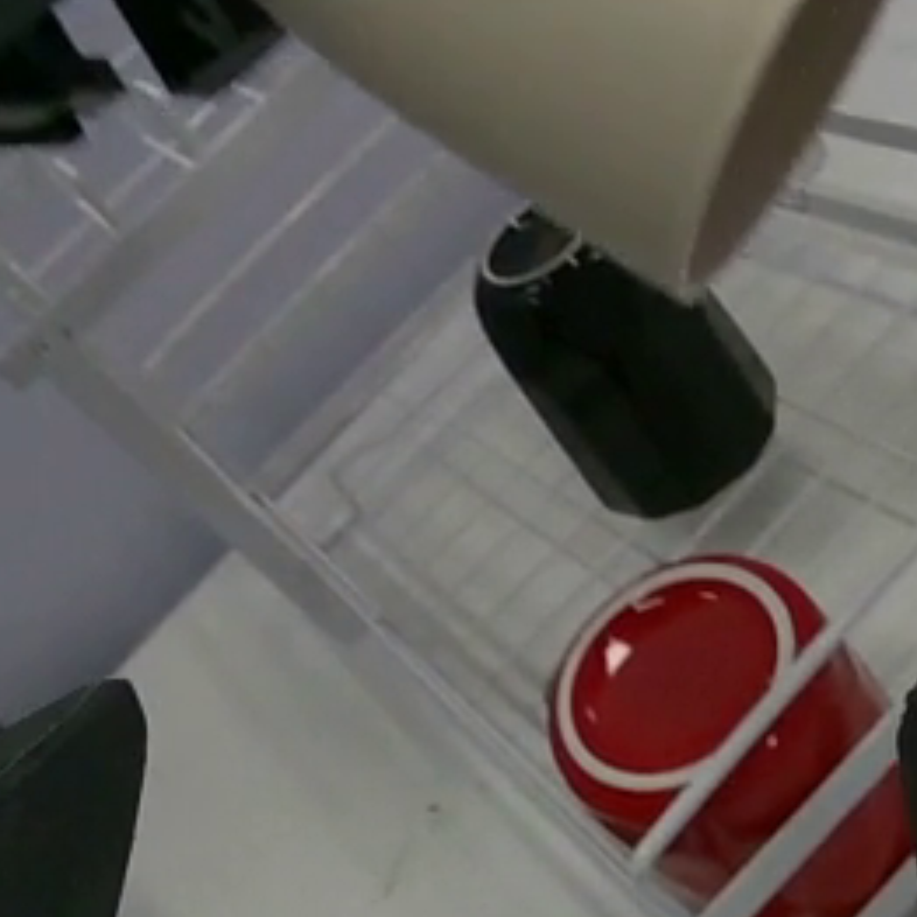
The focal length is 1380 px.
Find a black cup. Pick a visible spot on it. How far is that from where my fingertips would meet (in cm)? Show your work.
Where the fingertips would meet: at (511, 695), depth ≈ 14.9 cm
Black cup: at (631, 383), depth ≈ 48.1 cm
Ahead = object depth - fingertip depth = 48.1 - 14.9 = 33.2 cm
Right of the fingertips ≈ 3.9 cm
Down from the fingertips ≈ -6.9 cm
Distance = √(ahead² + right² + down²) = √(33.2² + 3.9² + (-6.9)²) = 34.1 cm
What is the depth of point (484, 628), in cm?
61.1
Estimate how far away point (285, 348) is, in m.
0.755
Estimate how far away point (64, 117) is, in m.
0.257
